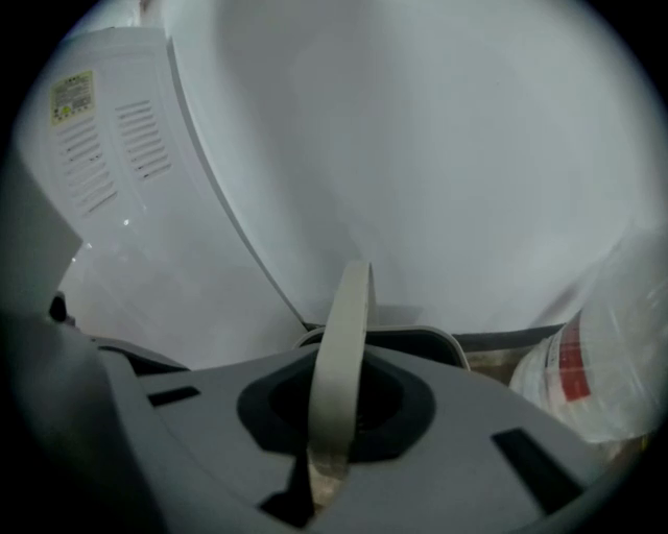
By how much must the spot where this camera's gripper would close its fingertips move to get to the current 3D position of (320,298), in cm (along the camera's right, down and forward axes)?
(-2.6, 1.9, 22.6)

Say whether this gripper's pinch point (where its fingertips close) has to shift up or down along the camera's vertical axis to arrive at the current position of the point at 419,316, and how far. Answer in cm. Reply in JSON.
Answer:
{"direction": "down", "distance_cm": 5.0}

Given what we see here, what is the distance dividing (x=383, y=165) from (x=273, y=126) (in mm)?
130

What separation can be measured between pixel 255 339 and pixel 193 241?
22.4 cm

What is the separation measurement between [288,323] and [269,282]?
13.2 cm

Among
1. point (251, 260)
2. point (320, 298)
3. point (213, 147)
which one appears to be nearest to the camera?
point (213, 147)

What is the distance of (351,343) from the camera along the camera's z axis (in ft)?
0.266

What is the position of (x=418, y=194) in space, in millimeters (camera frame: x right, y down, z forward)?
(88, -76, 149)

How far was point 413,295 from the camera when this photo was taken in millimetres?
252

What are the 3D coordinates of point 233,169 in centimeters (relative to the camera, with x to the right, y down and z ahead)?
(-14.7, -13.8, 18.0)

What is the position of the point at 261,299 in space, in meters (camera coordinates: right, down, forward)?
(-0.158, 0.073, 0.309)

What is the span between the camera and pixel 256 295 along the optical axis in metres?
0.296

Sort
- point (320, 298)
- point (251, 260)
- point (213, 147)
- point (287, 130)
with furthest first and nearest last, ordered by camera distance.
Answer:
point (320, 298) → point (251, 260) → point (213, 147) → point (287, 130)

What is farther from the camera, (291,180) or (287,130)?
(291,180)

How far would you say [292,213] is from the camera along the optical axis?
20.8 cm

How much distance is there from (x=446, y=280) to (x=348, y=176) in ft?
0.663

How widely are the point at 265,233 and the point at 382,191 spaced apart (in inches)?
7.59

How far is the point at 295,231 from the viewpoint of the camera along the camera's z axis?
0.228 metres

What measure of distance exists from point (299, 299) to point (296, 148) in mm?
306

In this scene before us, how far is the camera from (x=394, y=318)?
31.4cm

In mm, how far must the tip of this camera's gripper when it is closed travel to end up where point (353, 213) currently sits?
144

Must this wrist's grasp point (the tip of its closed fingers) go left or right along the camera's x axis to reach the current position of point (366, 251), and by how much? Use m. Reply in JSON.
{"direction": "right", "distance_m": 0.051}

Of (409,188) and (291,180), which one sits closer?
(409,188)

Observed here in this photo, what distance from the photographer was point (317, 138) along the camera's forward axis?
0.448 feet

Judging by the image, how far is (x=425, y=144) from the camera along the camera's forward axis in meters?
0.114

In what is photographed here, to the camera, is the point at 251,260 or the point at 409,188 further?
the point at 251,260

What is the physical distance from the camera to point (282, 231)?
23.4 centimetres
